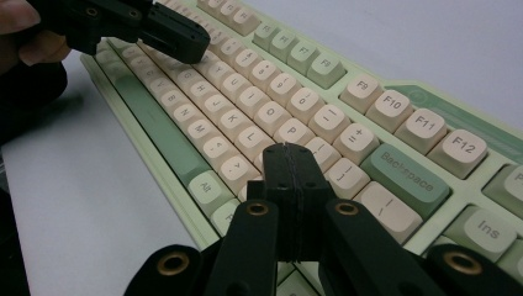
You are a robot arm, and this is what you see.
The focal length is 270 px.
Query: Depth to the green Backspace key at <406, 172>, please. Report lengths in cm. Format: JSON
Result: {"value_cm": 12.1}
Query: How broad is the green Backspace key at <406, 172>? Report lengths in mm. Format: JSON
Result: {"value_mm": 17}
